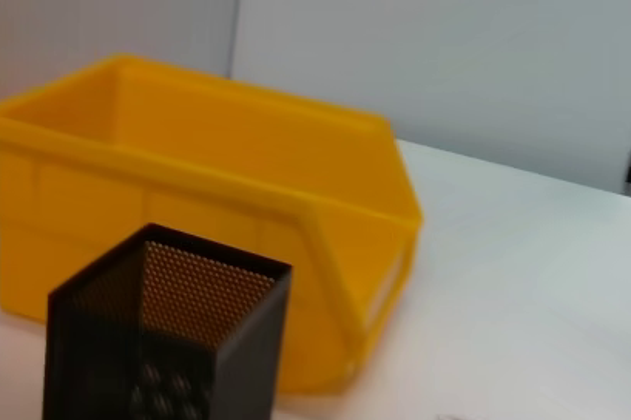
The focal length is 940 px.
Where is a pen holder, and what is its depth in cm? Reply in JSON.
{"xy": [164, 337], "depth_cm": 35.2}
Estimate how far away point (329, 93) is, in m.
0.93
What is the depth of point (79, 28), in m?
0.65
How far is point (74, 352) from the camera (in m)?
0.36
